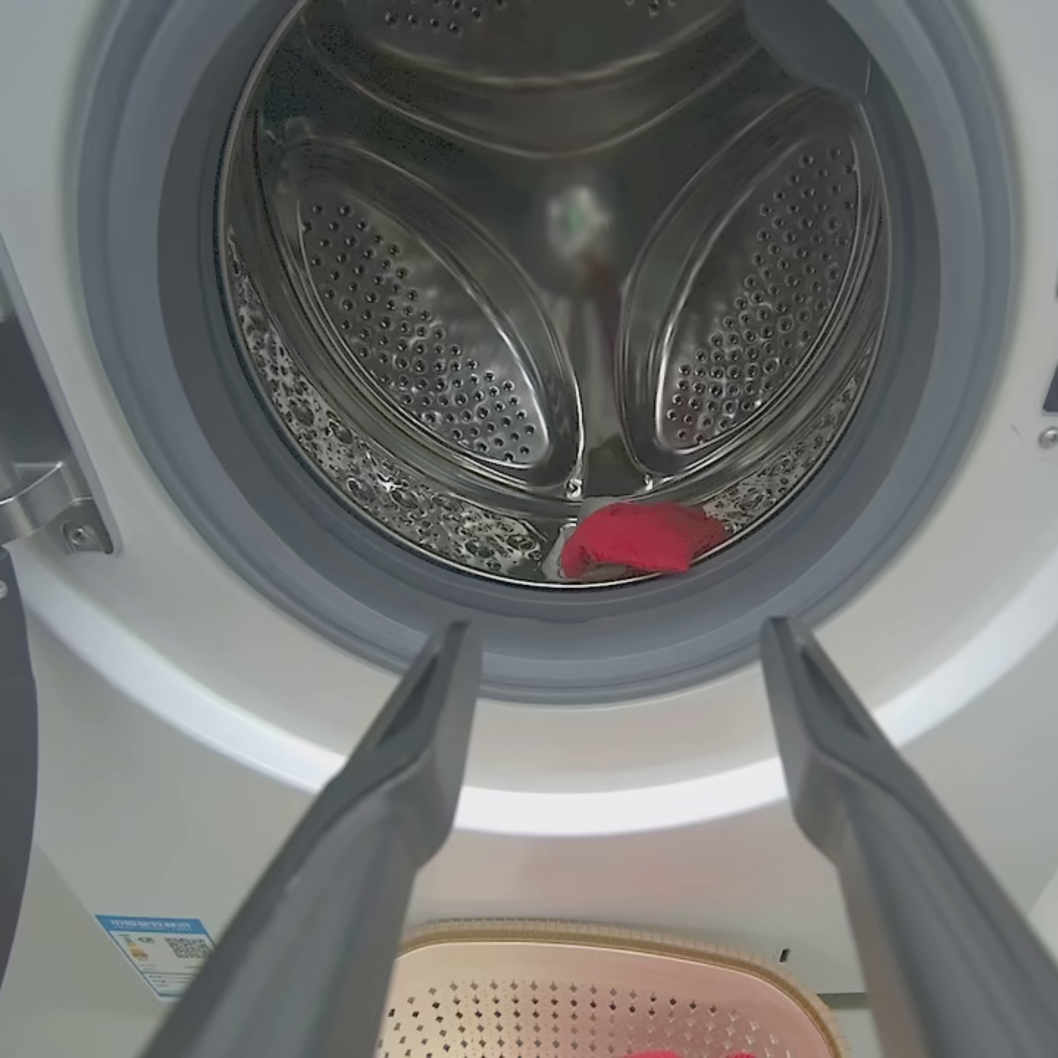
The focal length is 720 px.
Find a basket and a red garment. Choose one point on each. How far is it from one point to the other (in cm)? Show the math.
Basket: pixel (512, 989), depth ≈ 40.9 cm
Red garment: pixel (648, 538), depth ≈ 35.3 cm
Gap across the image ≈ 26.5 cm
Depth gap = 40.9 - 35.3 = 5.6 cm
Straight-line distance = √(gap across the image² + depth gap²) = √(26.5² + 5.6²) = 27.1 cm
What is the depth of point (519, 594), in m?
0.36
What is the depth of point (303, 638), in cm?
31.4
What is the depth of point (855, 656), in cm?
32.2
